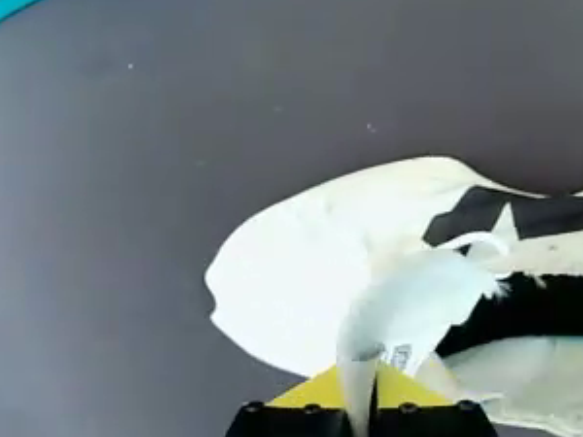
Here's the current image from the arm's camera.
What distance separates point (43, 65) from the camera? 313 millimetres
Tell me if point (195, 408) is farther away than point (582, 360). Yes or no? yes
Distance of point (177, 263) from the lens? 274 millimetres
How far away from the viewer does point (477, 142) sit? 202 millimetres
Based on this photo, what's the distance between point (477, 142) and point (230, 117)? 147 millimetres
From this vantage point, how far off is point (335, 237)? 183 millimetres
